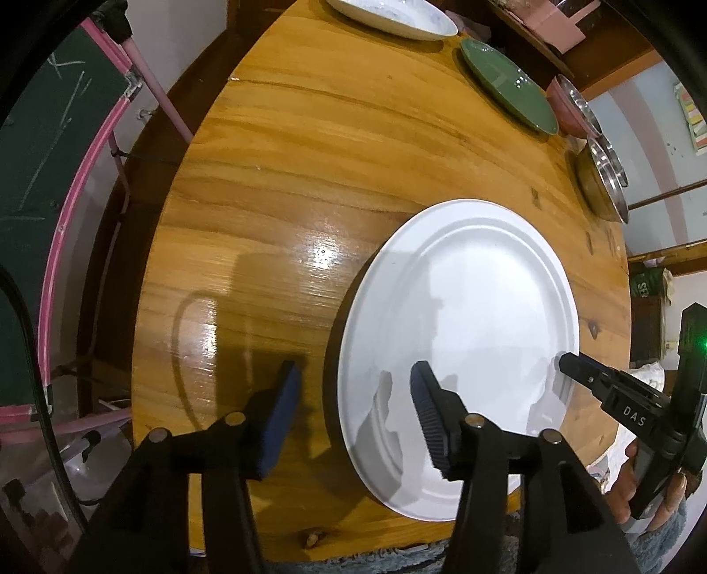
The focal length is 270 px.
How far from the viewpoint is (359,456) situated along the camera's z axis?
0.394 feet

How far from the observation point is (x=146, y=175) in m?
0.664

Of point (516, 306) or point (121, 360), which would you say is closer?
point (516, 306)

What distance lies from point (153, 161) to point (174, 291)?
0.950 metres

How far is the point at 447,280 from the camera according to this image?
163 mm

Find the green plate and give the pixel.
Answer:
[508, 84]

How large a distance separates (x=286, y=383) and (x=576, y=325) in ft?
0.812

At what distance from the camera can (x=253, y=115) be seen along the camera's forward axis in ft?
0.461

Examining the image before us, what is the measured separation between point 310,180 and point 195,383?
130 mm

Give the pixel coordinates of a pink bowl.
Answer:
[571, 110]

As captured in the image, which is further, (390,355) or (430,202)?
(430,202)

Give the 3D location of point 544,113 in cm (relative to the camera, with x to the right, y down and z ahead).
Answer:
(27.3, -26.6, 24.3)

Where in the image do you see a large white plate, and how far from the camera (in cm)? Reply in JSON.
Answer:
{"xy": [464, 335], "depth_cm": 16.5}

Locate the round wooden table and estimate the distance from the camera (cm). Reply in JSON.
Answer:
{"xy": [282, 184], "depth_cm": 14.3}

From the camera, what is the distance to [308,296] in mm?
141

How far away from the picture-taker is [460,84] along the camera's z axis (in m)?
0.207

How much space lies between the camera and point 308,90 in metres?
0.154

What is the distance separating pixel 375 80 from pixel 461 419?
0.794ft

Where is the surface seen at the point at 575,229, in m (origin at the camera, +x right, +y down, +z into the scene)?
(0.270, -0.085, 0.238)

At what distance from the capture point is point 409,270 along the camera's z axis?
0.465 feet
